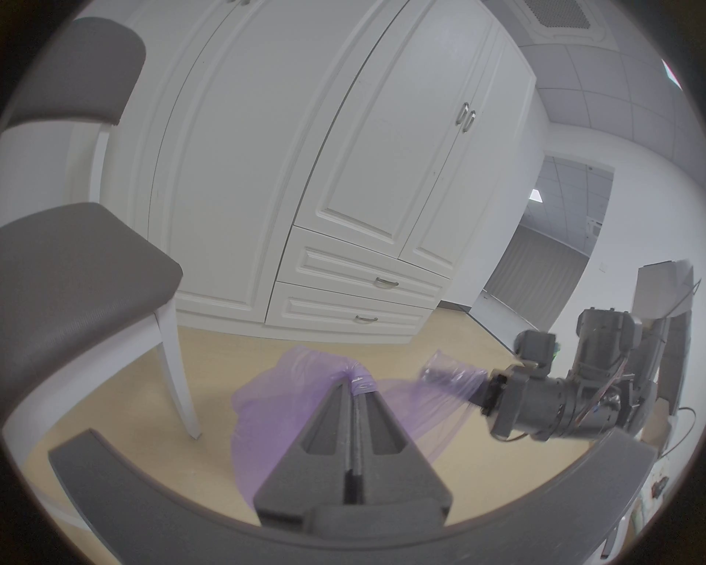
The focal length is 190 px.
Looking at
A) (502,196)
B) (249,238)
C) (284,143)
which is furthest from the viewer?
(502,196)

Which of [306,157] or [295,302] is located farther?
[295,302]

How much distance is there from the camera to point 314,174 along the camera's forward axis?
1.501ft

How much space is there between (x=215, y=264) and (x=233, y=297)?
12.2 cm

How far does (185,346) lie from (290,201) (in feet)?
1.846

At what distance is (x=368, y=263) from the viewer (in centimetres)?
66.5

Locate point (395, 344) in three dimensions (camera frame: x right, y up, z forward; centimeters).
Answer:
(23.5, -33.9, 101.6)

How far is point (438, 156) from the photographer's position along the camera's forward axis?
544mm

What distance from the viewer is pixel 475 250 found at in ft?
5.745

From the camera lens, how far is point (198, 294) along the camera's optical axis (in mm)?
493

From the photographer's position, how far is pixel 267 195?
442 mm

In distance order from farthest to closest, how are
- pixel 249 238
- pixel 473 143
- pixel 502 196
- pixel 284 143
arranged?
pixel 502 196 > pixel 473 143 > pixel 249 238 > pixel 284 143

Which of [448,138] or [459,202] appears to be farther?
[459,202]

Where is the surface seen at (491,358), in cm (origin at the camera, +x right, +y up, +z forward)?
(119.4, -64.8, 135.4)

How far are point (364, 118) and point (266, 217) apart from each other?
0.380 meters

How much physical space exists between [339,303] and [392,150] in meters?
0.543

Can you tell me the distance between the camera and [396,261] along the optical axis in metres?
0.705

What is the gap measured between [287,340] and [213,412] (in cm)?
38.5

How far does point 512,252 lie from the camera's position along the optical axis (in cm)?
531.4

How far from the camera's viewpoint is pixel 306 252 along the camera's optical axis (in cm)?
56.2

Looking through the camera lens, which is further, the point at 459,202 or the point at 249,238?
the point at 459,202

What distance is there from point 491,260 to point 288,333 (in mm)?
2338

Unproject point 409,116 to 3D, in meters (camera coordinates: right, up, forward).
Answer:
(0.171, 0.500, 0.446)
